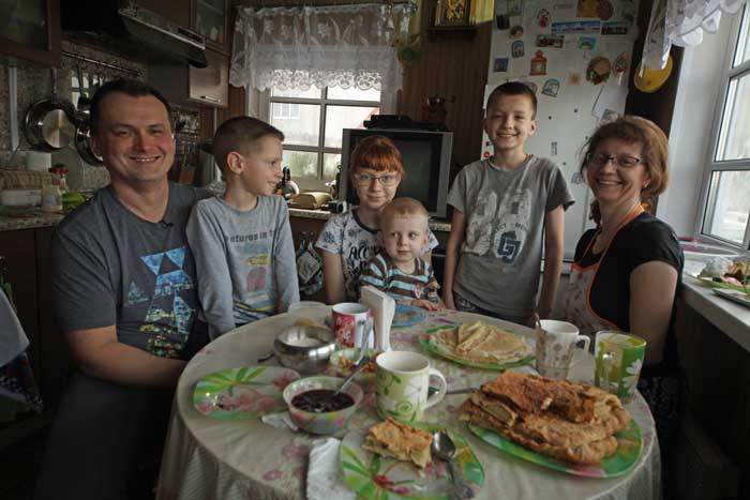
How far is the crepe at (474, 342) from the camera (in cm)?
104.1
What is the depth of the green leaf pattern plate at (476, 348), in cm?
97.5
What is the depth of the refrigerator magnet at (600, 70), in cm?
259.8
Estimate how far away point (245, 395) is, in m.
0.799
